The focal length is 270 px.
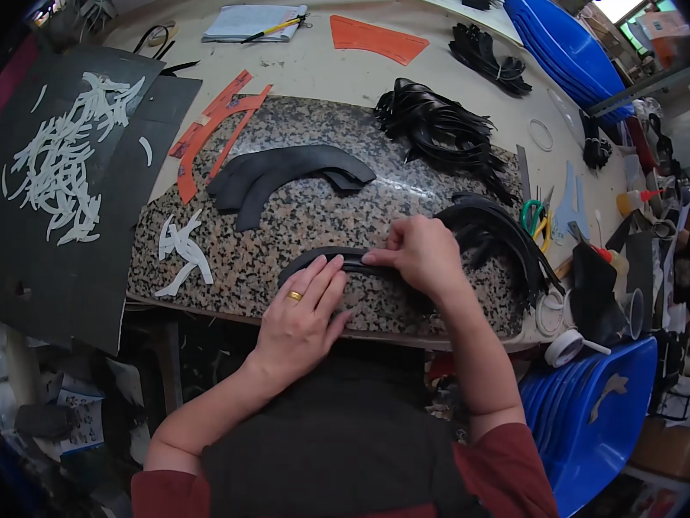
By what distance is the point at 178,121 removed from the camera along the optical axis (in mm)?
356

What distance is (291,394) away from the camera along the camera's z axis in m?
0.316

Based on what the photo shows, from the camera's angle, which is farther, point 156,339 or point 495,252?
point 156,339

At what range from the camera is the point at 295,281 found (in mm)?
318

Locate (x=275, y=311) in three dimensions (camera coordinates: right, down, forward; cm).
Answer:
(-8.1, 6.1, 29.9)

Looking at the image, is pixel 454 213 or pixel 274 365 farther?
pixel 454 213

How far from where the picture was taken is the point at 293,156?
34.8 cm

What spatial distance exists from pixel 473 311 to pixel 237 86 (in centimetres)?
51.2

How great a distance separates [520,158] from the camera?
0.432 meters

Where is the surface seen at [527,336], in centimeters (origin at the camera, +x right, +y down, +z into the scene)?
(33.4, 14.2, 39.2)

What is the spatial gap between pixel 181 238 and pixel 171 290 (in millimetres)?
75

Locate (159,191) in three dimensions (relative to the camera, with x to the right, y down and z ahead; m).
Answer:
(-0.298, -0.108, 0.343)

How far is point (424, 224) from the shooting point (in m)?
0.291

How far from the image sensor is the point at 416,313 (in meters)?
0.358

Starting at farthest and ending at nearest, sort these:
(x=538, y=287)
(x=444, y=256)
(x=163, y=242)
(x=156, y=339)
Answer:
(x=156, y=339) > (x=538, y=287) > (x=163, y=242) > (x=444, y=256)

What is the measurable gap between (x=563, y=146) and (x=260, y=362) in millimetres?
785

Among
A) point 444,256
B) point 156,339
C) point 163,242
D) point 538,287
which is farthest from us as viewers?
point 156,339

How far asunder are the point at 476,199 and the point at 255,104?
37.9cm

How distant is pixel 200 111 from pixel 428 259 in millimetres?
441

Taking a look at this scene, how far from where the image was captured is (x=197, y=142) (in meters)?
0.348

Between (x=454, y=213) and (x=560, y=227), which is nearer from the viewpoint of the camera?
(x=454, y=213)

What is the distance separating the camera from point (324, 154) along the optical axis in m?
0.354

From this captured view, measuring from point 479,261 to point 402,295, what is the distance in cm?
13.8
